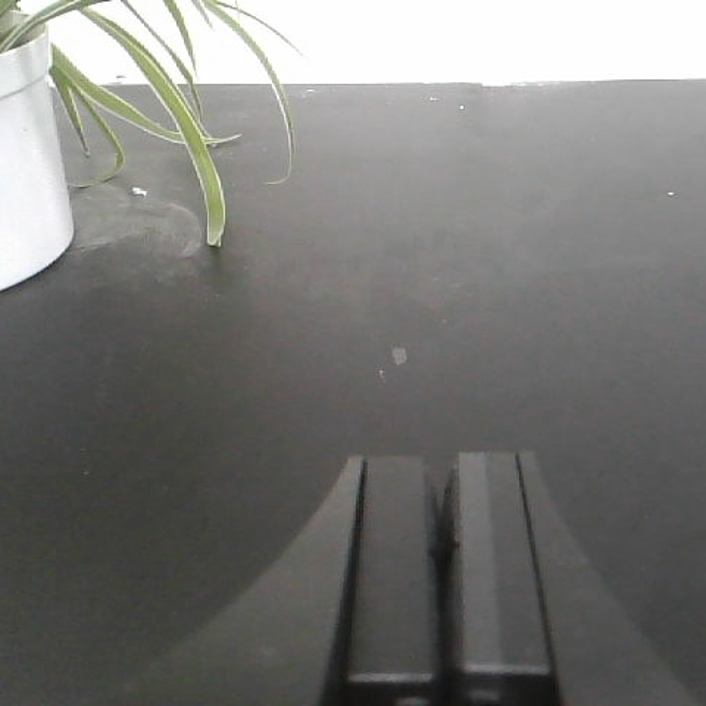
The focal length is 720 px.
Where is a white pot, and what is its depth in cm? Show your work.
Location: (30, 221)
Endpoints: (29, 40), (29, 275)
Size in pixels = 275 − 40 = 235 px
Actual size ≈ 13.7 cm
Distance = focal length × actual size / size in pixels = 720 × 13.7 / 235 = 42.0 cm
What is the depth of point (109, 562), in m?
0.27
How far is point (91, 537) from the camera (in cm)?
28.4
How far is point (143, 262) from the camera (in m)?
0.46
